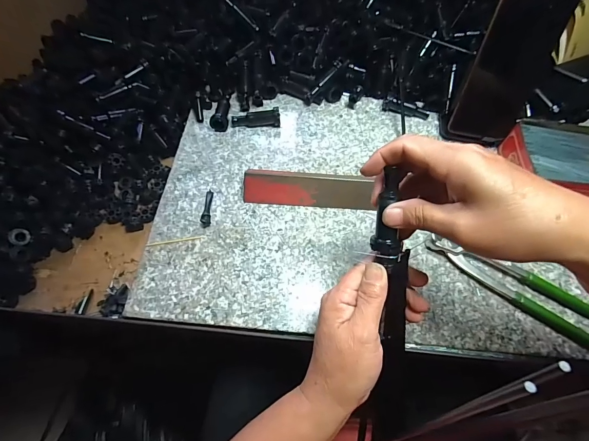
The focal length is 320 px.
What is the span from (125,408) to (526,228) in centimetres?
104.6

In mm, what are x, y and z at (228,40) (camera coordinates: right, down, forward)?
(-96, -263, 472)

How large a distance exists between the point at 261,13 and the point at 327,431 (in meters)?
0.532

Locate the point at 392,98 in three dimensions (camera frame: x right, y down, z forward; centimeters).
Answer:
(14.3, -17.9, 47.3)

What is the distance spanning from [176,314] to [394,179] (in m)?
0.244

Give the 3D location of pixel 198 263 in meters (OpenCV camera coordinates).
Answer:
(-0.104, 0.047, 0.352)

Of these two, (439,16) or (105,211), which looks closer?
(105,211)

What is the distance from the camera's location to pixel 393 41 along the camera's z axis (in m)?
0.482

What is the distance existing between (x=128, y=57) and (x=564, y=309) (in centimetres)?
63.1

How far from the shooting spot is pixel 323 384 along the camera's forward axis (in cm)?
23.3

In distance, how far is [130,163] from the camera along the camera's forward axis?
0.421 meters

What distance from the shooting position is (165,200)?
0.390m

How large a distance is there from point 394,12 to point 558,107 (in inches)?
10.33

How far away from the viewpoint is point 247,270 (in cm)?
35.1

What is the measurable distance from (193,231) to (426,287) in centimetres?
26.7

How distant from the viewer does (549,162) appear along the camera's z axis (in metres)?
0.407

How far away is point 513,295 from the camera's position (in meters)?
0.342

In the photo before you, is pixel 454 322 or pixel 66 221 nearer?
pixel 454 322

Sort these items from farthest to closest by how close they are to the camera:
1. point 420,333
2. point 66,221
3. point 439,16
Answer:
1. point 439,16
2. point 66,221
3. point 420,333

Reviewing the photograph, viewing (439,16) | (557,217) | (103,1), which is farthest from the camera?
(103,1)

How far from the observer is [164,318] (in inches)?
12.71

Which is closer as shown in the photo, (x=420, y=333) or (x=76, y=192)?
(x=420, y=333)

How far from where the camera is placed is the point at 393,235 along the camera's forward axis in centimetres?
25.3
